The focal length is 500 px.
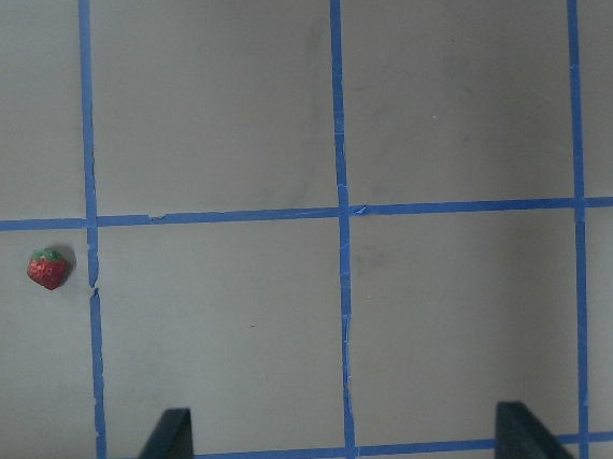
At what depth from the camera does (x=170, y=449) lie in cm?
12.3

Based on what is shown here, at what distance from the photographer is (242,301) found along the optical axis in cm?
48.6

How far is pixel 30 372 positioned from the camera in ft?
1.568

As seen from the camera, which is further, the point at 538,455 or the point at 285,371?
the point at 285,371

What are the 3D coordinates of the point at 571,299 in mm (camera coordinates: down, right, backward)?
(70, 264, -498)

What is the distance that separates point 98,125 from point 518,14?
0.420 m

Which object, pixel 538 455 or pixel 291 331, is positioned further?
pixel 291 331

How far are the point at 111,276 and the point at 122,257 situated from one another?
0.070 feet

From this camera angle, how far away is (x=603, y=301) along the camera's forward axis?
1.638 ft

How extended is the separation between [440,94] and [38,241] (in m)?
0.413

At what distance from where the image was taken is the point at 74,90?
47.5cm

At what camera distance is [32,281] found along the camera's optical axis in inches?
18.73

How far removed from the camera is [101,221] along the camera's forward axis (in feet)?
1.568

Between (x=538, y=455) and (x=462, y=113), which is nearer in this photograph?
(x=538, y=455)

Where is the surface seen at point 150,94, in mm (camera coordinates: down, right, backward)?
(-129, -149, -478)

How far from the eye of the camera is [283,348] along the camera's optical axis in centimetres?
48.8

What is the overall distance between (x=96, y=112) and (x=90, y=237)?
0.119 meters

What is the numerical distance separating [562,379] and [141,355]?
418 millimetres

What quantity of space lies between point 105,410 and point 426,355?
1.044ft

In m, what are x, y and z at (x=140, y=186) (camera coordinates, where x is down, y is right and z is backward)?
(-0.041, -0.159, -0.479)

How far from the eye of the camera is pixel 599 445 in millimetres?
502
